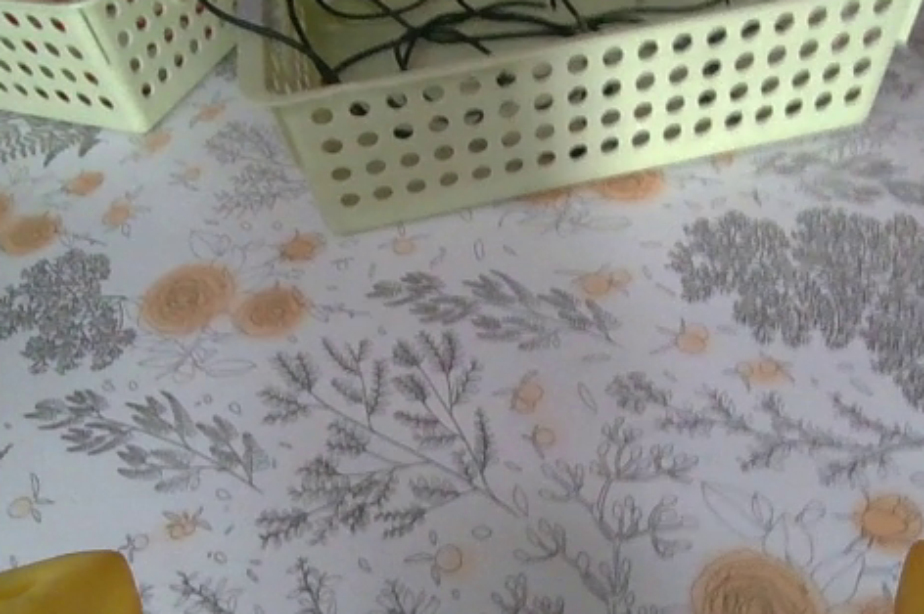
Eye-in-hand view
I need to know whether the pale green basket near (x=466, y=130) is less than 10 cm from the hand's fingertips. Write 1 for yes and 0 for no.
0
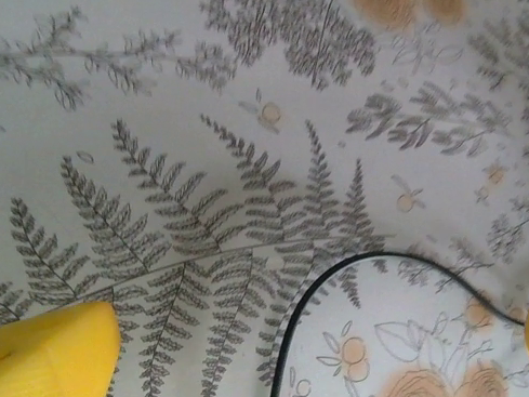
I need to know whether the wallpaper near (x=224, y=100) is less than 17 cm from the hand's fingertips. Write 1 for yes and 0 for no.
1
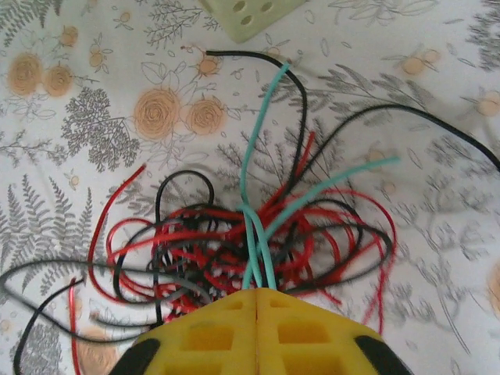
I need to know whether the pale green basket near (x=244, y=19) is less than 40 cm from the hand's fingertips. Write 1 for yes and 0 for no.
1
